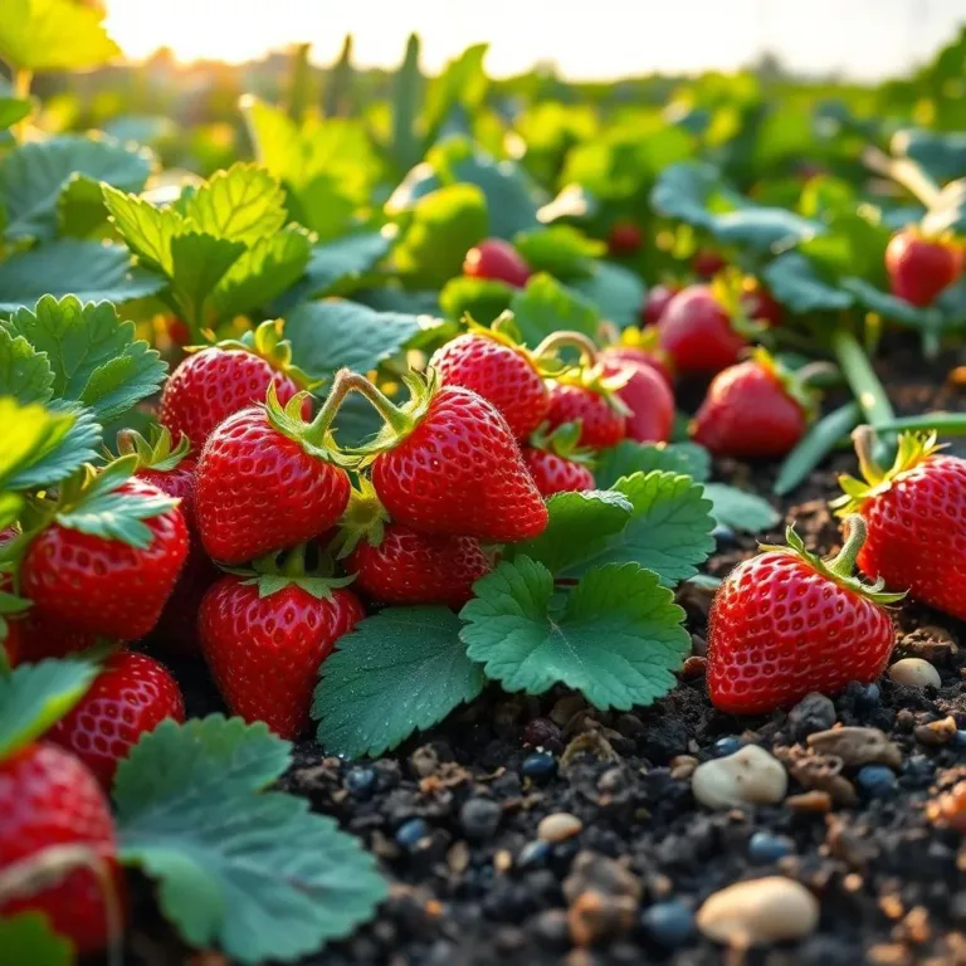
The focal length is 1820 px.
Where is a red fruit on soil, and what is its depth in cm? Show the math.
Location: (794, 629)
Endpoints: (708, 674), (879, 586)
Size in the image = √((879 − 708)² + (674 − 586)²) = 192 px
Actual size ≈ 4.0 cm
Distance = focal length × actual size ÷ size in the image = 1820 × 4.0 ÷ 192 = 37.9 cm
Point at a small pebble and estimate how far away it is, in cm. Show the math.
Location: (760, 912)
Endpoints: (697, 918), (818, 906)
Size in the image = √((818 − 697)² + (918 − 906)²) = 122 px
Actual size ≈ 2.1 cm
Distance = focal length × actual size ÷ size in the image = 1820 × 2.1 ÷ 122 = 31.3 cm
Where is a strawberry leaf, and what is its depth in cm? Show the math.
Location: (238, 844)
Endpoints: (135, 746), (341, 937)
Size in the image = √((341 − 135)² + (937 − 746)²) = 281 px
Actual size ≈ 4.9 cm
Distance = focal length × actual size ÷ size in the image = 1820 × 4.9 ÷ 281 = 31.7 cm
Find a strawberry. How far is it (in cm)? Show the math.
Location: (449, 462)
Endpoints: (338, 374), (537, 535)
Size in the image = √((537 − 338)² + (535 − 374)²) = 256 px
Actual size ≈ 5.1 cm
Distance = focal length × actual size ÷ size in the image = 1820 × 5.1 ÷ 256 = 36.3 cm
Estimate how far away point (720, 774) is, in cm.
35.0
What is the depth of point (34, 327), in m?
0.385
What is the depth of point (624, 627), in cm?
38.1
